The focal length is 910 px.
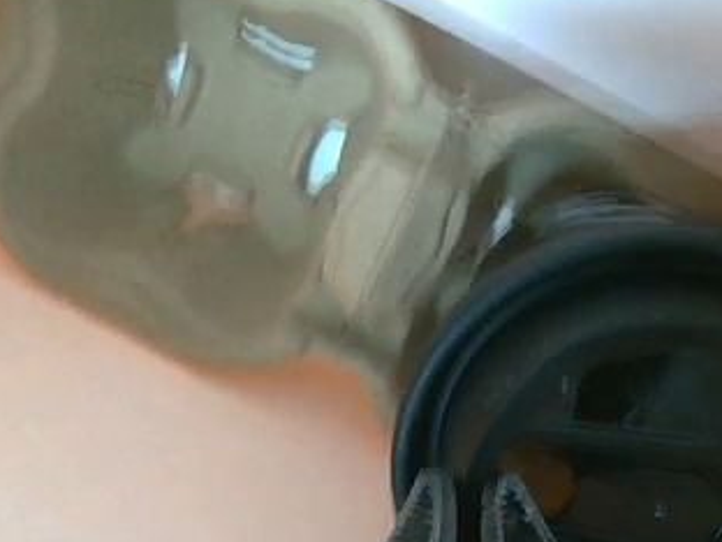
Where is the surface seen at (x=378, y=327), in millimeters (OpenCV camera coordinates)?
(4, 14, 217)

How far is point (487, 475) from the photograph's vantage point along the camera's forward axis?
0.460 ft

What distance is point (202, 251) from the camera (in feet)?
0.75

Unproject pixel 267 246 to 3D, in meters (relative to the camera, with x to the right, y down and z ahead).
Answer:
(-0.022, -0.005, 0.226)

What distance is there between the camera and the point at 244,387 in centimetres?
22.7

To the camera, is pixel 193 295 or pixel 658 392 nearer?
pixel 658 392

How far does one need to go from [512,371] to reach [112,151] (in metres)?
0.12

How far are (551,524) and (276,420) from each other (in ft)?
0.29

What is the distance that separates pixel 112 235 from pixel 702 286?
142 millimetres

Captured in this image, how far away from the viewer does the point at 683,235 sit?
140mm

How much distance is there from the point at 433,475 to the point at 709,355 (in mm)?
47

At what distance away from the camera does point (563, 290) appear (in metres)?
0.14

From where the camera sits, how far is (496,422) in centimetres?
13.9

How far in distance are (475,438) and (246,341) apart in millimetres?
98

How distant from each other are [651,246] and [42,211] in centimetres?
14.5

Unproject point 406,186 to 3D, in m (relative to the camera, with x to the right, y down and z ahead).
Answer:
(0.010, -0.018, 0.206)

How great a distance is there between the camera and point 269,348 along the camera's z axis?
226 millimetres

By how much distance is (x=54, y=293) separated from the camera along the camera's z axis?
0.747ft

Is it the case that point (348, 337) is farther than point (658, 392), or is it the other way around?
point (348, 337)

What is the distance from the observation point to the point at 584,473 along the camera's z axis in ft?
0.48
